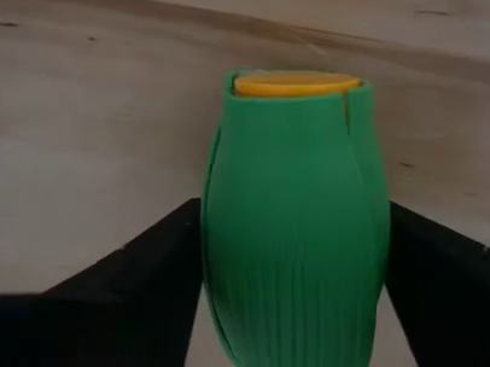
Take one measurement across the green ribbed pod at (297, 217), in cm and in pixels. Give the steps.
True size: about 4.5 cm
Edge pixels: (200, 217), (390, 217)
Size in the image = 390 - 200 = 190 px
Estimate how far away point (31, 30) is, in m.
0.110
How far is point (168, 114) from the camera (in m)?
0.116
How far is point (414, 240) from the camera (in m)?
0.083
